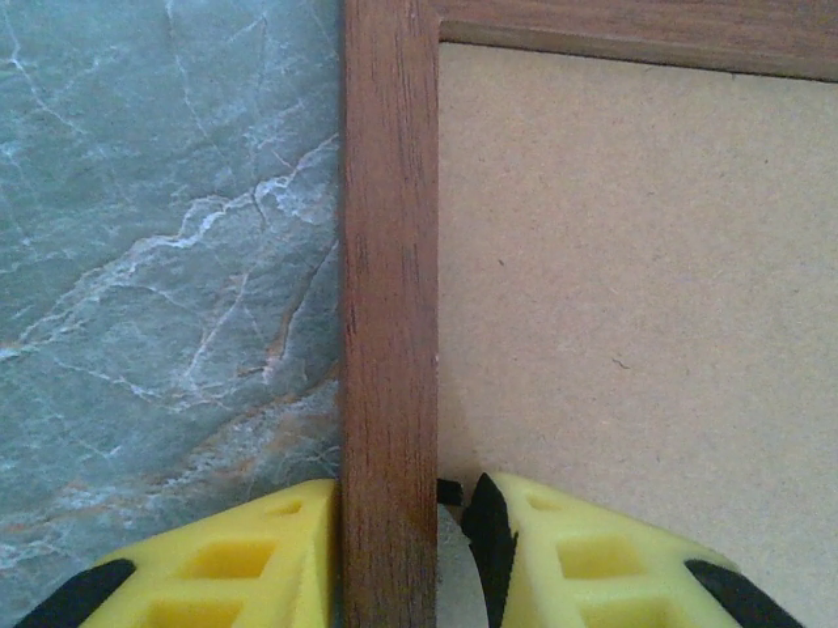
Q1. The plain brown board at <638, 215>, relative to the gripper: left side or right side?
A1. right

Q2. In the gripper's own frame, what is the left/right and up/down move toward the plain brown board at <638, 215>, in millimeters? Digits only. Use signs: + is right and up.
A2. 43, 46

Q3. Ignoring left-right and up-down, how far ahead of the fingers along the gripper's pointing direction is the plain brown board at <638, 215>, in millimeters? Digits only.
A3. 32

